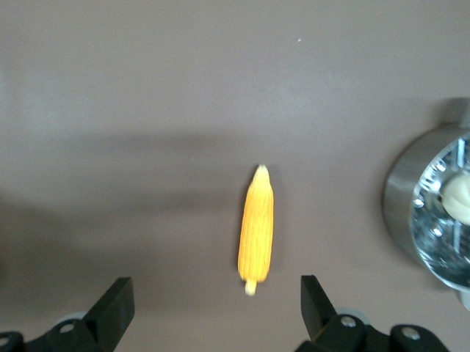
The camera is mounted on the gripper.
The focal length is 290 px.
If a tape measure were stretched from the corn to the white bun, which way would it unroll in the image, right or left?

right

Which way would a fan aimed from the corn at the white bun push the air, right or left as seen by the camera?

right

